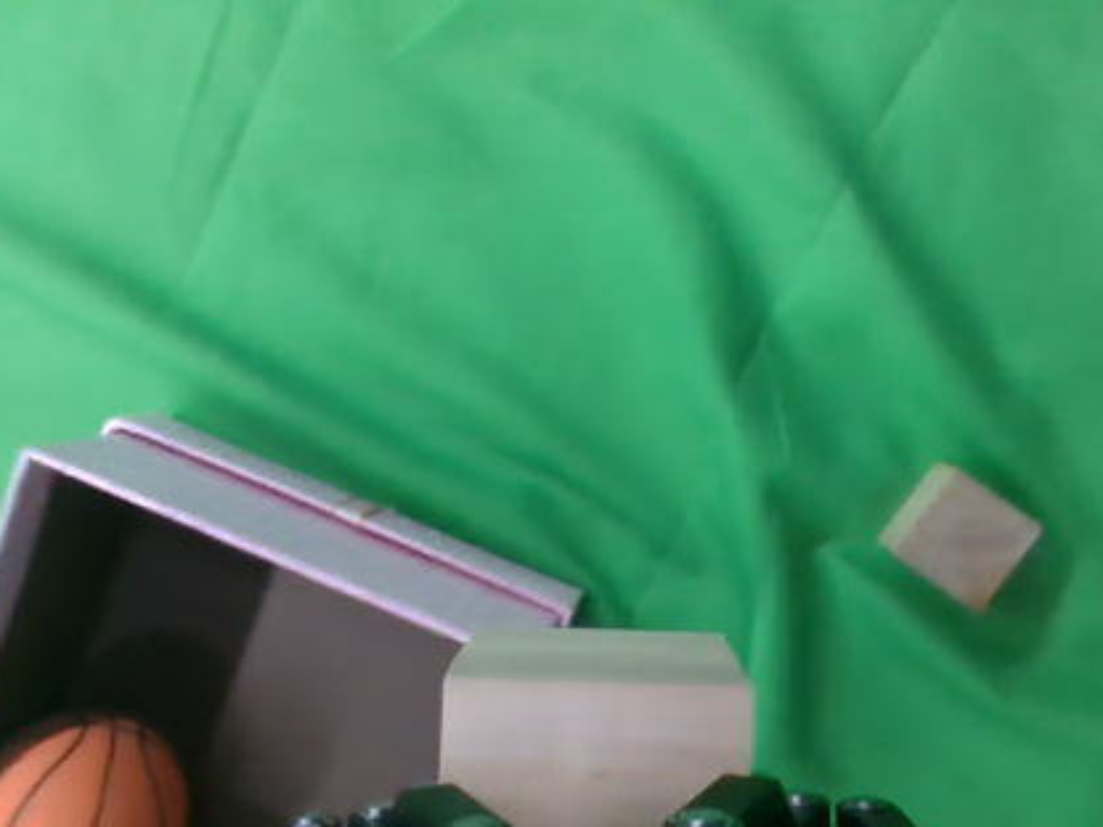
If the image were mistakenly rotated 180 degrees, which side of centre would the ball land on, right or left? right
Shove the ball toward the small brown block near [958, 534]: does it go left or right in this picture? right
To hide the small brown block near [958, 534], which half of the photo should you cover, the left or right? right
